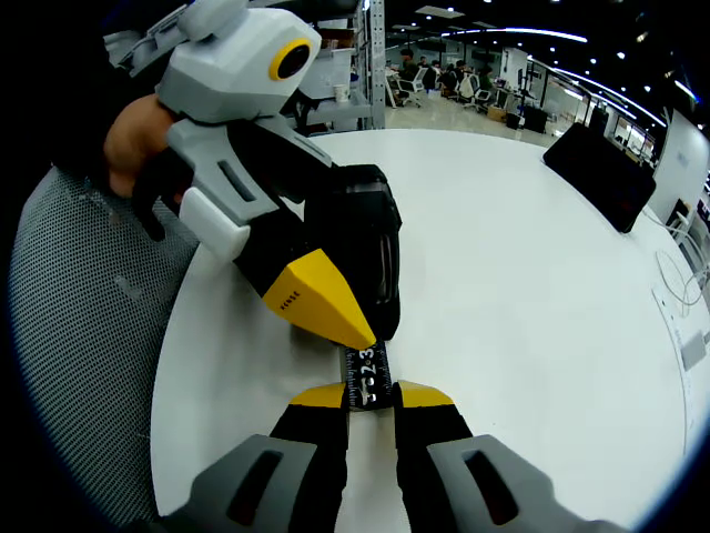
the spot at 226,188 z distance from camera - 3.3 inches.
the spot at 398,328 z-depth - 5.8 inches.
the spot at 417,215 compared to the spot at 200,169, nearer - The spot at 200,169.
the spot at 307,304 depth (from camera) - 3.7 inches.
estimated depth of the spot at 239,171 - 3.6 inches.
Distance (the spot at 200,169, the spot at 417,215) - 7.4 inches.
